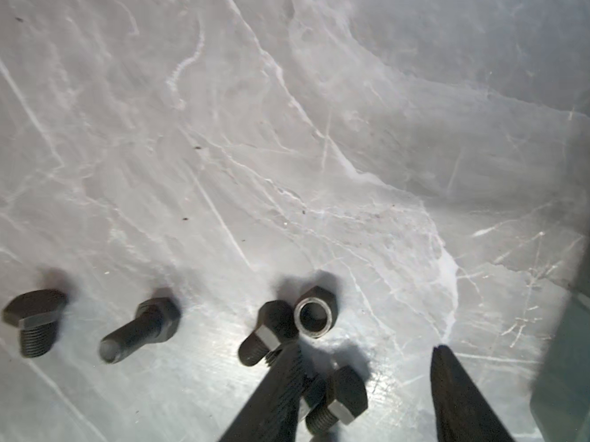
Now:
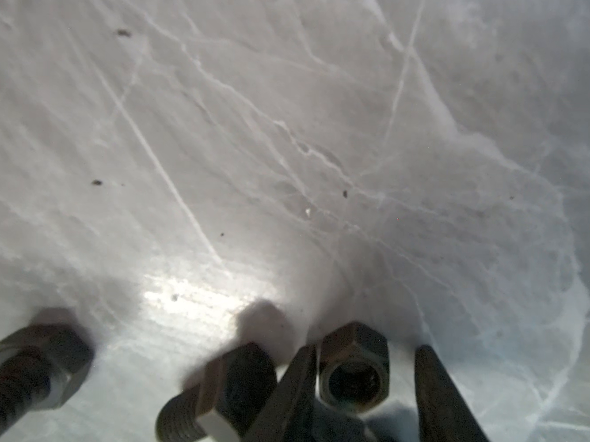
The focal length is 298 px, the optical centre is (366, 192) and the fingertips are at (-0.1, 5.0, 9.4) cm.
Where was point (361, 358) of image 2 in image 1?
[316, 301]
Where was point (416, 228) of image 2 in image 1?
[343, 228]
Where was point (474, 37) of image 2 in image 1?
[357, 126]
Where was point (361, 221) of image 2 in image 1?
[313, 226]
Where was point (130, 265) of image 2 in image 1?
[200, 261]
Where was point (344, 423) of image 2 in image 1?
[318, 355]
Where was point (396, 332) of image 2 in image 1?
[341, 292]
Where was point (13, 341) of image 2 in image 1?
[144, 304]
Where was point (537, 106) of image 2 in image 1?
[397, 155]
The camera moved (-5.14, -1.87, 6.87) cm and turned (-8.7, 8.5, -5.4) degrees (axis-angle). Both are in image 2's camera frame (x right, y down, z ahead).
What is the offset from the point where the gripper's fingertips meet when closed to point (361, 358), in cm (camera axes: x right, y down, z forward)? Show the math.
In image 1: (316, 301)
Lens distortion: small
Corrected for the turn = (316, 301) rotated by (8.7, -8.5, 5.4) degrees = (264, 248)
Disparity in y = 248 − 358 = -110 px
Pixels from centre = 248 − 192 = 56 px
Depth = (focal length × move down − pixels from centre × move ahead) ÷ disparity = (298 × (-1.87) − 56 × 6.87) ÷ (-110) = (-557.26 − 384.72) ÷ (-110) = -941.98 ÷ (-110) = 8.6 cm
Right of the camera ≈ -0.1 cm
Down from the camera ≈ 4.5 cm
Offset = (right, down, depth) − fingertips = (-0.1, 4.5, 8.6) − (-0.1, 5.0, 9.4) = (0.0, -0.5, -0.8) cm
Between the fingers? yes
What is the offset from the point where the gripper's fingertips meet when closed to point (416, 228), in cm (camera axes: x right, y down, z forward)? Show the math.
In image 1: (343, 228)
Lens distortion: small
Corrected for the turn = (343, 228) rotated by (8.7, -8.5, 5.4) degrees = (297, 178)
Disparity in x = 297 − 416 = -119 px
Pixels from centre = 297 − 366 = -69 px
Depth = (focal length × move right − pixels from centre × move ahead) ÷ disparity = (298 × (-5.14) − (-69) × 6.87) ÷ (-119) = (-1531.72 − (-474.03)) ÷ (-119) = -1057.69 ÷ (-119) = 8.9 cm
Right of the camera = (x − centre x) × depth ÷ focal length = (416 − 366) × 8.9 ÷ 298 = 1.5 cm
Down from the camera = (y − centre y) × depth ÷ focal length = (228 − 192) × 8.9 ÷ 298 = 1.1 cm
Offset = (right, down, depth) − fingertips = (1.5, 1.1, 8.9) − (-0.1, 5.0, 9.4) = (1.6, -3.9, -0.5) cm
Between the fingers? no
